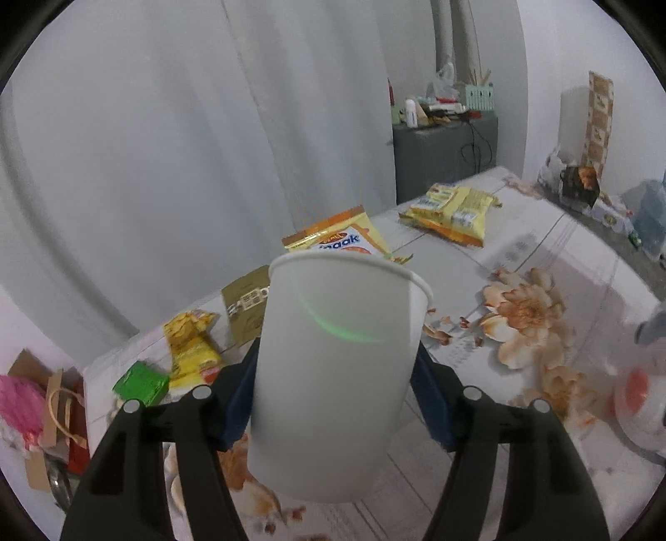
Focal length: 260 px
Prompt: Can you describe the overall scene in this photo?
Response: A black two-fingered gripper holds a plain white cup above a table with a floral covering. Several small packages, including yellow and green ones, lie on the table. Pale curtains hang behind it, and assorted items sit in the background.

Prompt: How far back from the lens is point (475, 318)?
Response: ~18.0 centimetres

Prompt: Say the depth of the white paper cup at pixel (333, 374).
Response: ~7.7 centimetres

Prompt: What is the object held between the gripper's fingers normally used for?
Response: Holding drinks

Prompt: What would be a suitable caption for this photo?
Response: A robotic-style gripper grasps a white cup over a flower-patterned table scattered with small packages.

